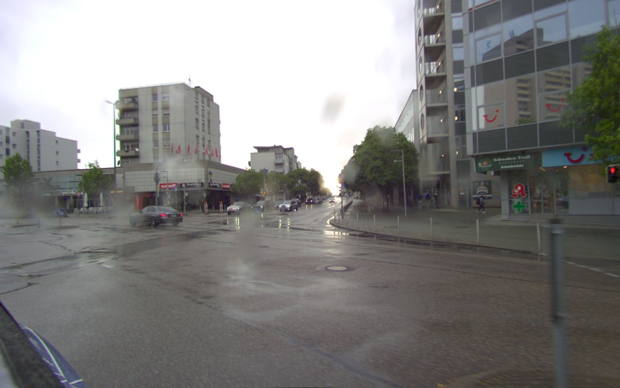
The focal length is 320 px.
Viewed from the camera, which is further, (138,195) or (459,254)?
(138,195)

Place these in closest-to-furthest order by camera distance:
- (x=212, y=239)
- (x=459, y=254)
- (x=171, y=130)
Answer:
(x=459, y=254) → (x=212, y=239) → (x=171, y=130)

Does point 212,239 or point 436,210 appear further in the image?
point 436,210

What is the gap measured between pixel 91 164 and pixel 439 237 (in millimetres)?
58681

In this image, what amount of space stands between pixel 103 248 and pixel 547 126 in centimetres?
2306

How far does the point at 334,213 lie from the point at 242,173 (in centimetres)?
4350

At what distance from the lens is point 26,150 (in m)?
78.7

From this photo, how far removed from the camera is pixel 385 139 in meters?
38.6

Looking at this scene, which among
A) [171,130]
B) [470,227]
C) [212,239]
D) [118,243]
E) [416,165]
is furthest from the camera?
[171,130]

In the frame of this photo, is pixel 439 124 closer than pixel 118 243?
No

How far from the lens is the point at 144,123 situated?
206 ft

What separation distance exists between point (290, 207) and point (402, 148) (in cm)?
1799

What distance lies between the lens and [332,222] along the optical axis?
1013 inches

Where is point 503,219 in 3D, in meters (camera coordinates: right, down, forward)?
(13.26, 1.74, 21.52)

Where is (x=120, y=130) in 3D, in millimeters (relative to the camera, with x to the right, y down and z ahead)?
(-36629, -12053, 63776)

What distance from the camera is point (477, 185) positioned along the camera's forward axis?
120 ft

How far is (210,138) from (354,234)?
59.8m

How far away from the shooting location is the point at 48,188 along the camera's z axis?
60.9 m

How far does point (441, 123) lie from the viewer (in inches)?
1591

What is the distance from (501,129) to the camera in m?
20.0

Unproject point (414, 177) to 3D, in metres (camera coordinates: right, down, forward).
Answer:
(12.06, -1.64, 35.44)

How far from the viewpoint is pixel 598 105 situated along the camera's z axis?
13.5 m

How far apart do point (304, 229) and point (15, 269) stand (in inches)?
616
